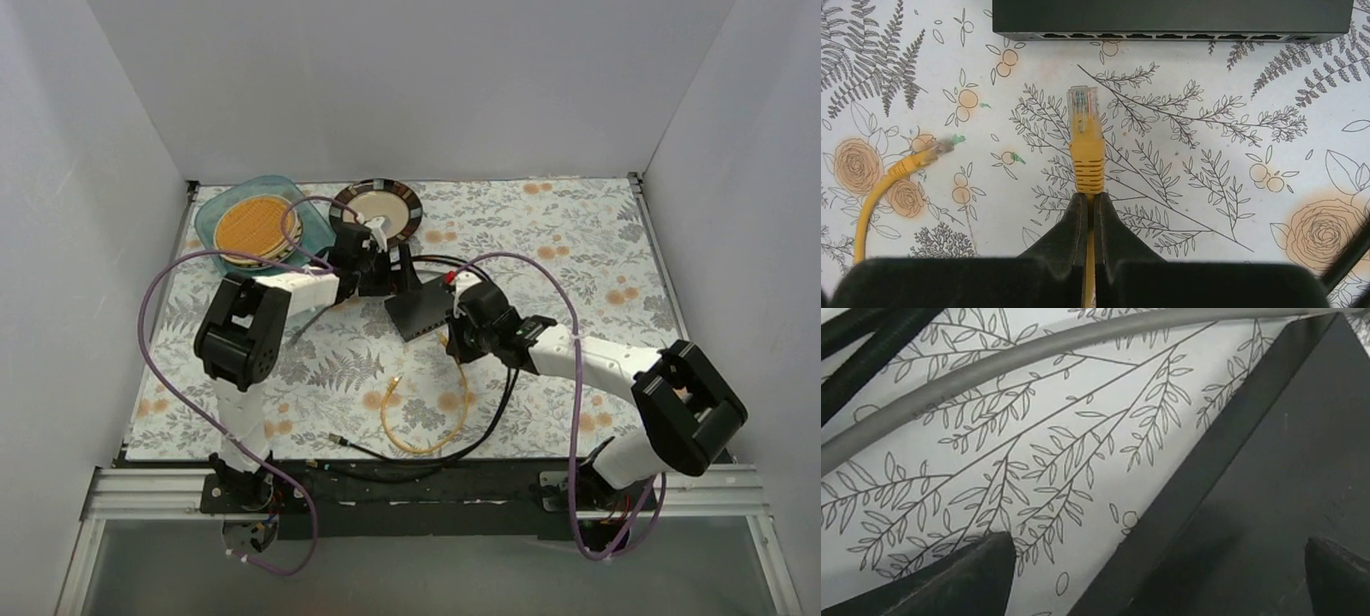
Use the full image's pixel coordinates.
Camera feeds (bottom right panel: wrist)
[request] Give the straight-line distance between the box seen at column 1280, row 507 and the tool tip. I need it in centimeters. Just the number.
[reply] 4.9
